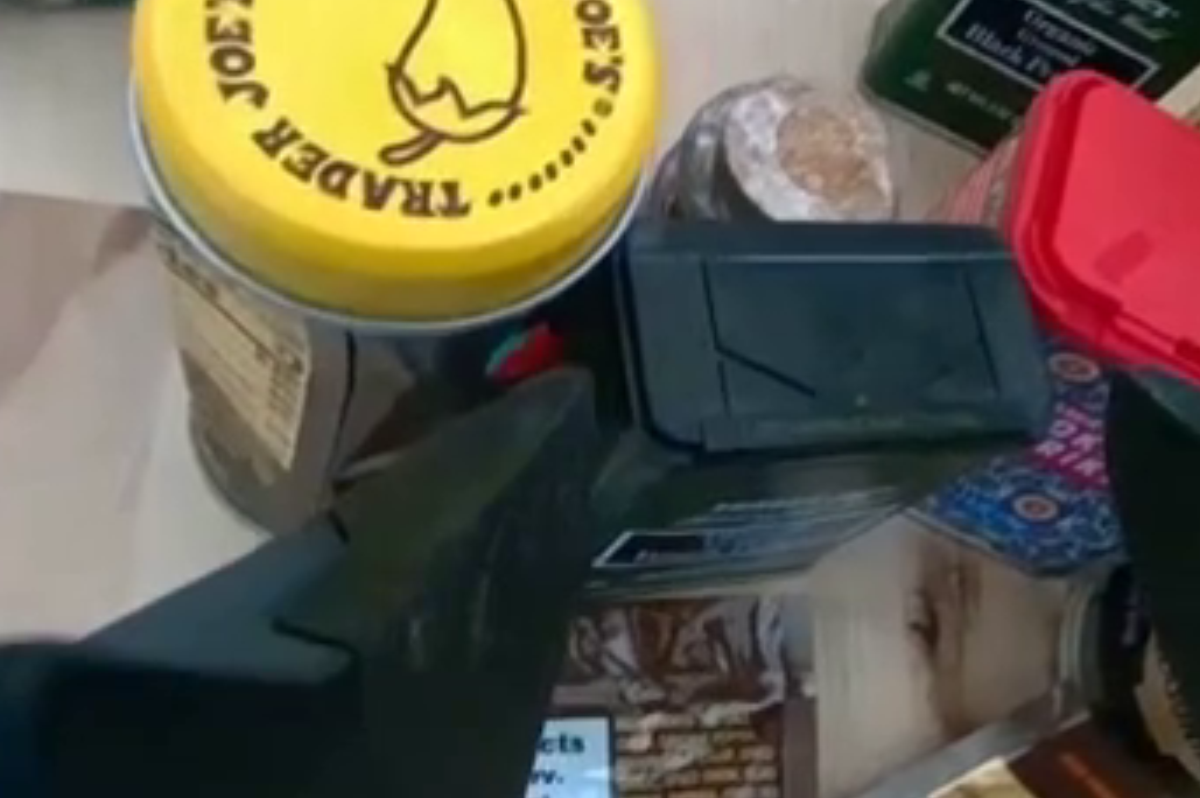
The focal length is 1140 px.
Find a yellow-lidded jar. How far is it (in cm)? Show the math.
Pixel: (390, 47)
Endpoints: (163, 215), (657, 115)
Apparent size = √((657 − 163)² + (215 − 115)²) = 504 px
True size ≈ 4.5 cm
Depth = focal length × true size / apparent size = 1140 × 4.5 / 504 = 10.2 cm
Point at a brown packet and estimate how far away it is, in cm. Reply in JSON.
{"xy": [676, 778], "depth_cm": 17.6}
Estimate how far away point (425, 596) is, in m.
0.07
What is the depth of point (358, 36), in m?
0.10
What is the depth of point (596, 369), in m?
0.13
